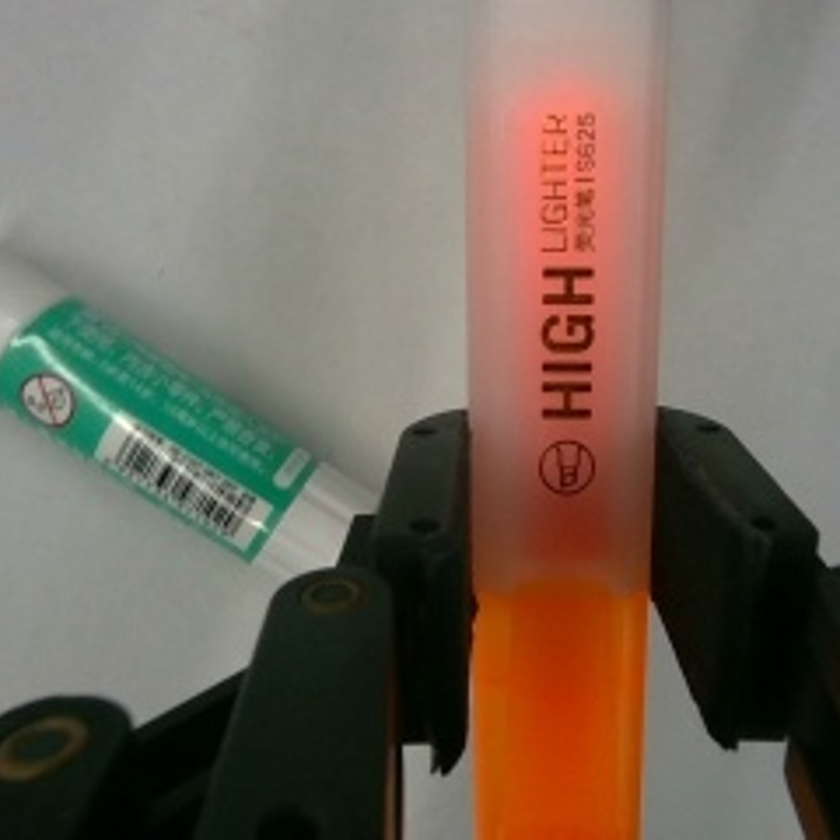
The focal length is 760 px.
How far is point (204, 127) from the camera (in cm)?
16.0
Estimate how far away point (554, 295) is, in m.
0.076
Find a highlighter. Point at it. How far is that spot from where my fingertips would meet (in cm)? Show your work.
Where the fingertips would meet: pixel (565, 464), depth ≈ 11.2 cm
Highlighter: pixel (565, 124), depth ≈ 7.4 cm
Forward = object depth − fingertip depth = 7.4 − 11.2 = -3.8 cm
Right of the fingertips ≈ -0.4 cm
Down from the fingertips ≈ -3.5 cm
Total distance = √(forward² + right² + down²) = √((-3.8)² + (-0.4)² + (-3.5)²) = 5.2 cm
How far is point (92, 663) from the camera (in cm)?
15.9
